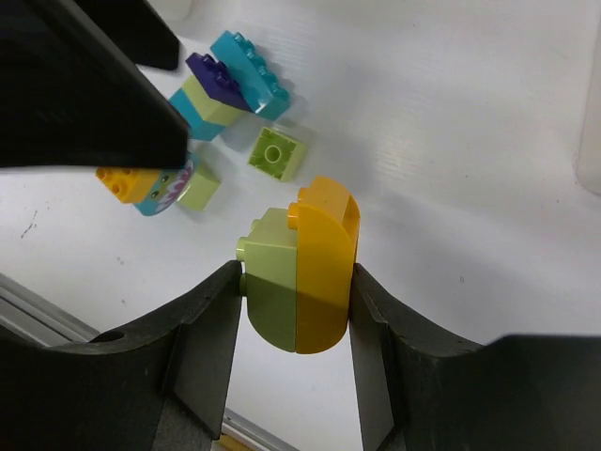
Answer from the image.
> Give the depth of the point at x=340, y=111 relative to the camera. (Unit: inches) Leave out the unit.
11
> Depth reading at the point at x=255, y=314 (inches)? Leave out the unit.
5
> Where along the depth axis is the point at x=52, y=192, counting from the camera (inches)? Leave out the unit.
15
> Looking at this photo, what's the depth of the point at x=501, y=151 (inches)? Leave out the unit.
10
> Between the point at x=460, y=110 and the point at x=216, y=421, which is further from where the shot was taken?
point at x=460, y=110
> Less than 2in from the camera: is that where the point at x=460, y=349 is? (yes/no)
no
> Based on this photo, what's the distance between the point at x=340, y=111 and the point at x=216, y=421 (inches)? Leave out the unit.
9
